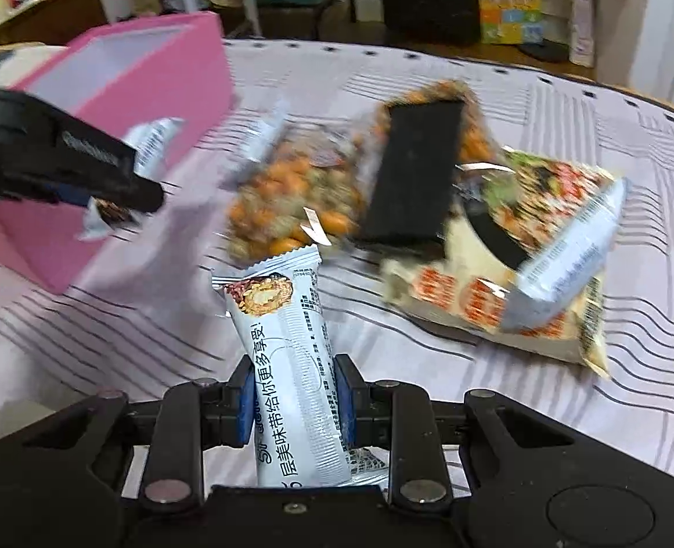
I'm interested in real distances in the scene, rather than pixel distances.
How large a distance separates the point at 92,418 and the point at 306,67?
490mm

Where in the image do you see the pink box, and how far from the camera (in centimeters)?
(139,97), 30.5 centimeters

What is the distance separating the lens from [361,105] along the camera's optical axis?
1.333ft

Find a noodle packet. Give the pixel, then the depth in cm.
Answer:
(503, 271), 22.0 cm

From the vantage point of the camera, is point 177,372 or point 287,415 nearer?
point 287,415

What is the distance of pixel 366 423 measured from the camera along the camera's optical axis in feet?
0.320

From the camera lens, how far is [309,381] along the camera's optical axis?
0.123m

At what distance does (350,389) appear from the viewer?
10.7cm

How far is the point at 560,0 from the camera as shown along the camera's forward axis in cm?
130.7

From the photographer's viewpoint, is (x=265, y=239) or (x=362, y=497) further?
(x=265, y=239)

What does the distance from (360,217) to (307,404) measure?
174mm

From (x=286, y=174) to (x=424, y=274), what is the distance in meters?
0.131

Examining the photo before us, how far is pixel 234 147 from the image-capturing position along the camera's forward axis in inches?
14.93

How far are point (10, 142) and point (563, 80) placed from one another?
1.745ft

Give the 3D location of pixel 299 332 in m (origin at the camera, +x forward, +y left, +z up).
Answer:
(0.132, 0.011, -0.018)

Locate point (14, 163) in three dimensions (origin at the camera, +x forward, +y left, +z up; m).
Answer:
(0.114, 0.109, 0.038)

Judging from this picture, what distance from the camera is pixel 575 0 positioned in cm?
119.9

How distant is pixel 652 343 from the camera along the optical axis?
0.216m

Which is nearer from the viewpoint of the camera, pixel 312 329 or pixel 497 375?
pixel 312 329

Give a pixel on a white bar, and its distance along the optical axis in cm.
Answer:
(567, 249), 18.3 cm
